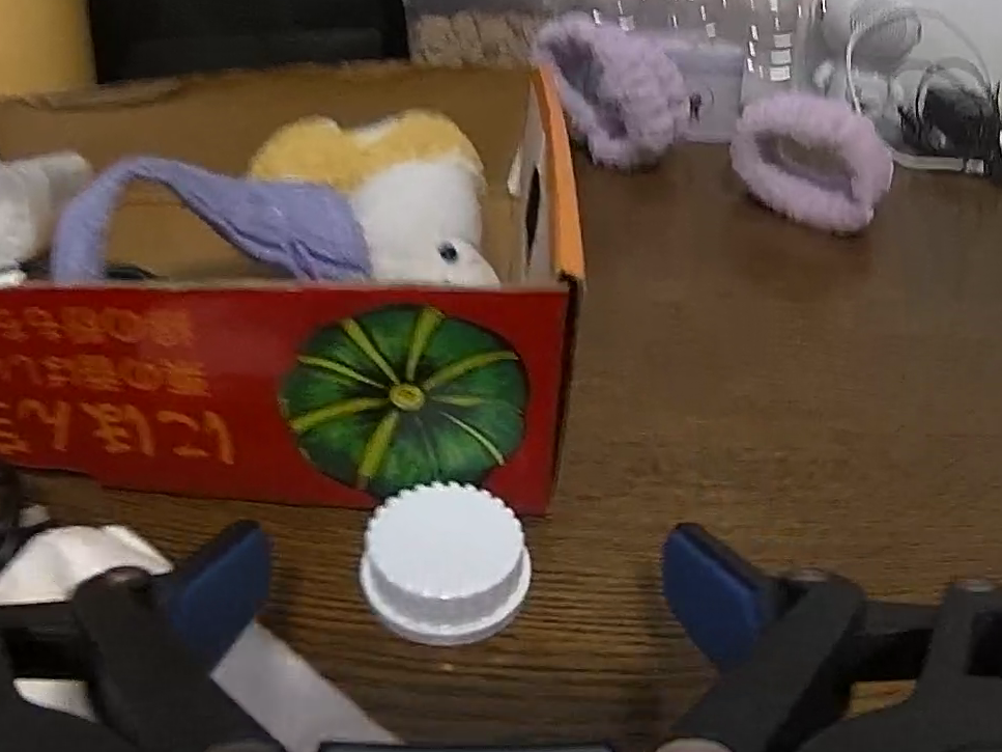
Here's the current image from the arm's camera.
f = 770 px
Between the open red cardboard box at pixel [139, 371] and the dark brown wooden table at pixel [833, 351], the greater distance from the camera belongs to the dark brown wooden table.
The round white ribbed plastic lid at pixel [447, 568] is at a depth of 17 centimetres.
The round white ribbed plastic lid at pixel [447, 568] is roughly 4 centimetres across.
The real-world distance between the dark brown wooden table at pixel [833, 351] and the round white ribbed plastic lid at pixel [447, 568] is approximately 19 centimetres.
